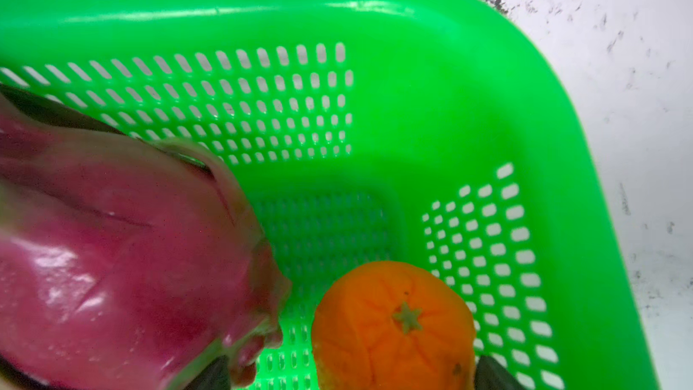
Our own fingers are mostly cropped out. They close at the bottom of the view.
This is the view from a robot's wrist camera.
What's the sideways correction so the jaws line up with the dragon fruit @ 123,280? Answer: Left: 2.7 inches
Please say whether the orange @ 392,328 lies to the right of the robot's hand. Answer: Yes
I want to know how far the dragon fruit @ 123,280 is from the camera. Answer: About 3.2 inches
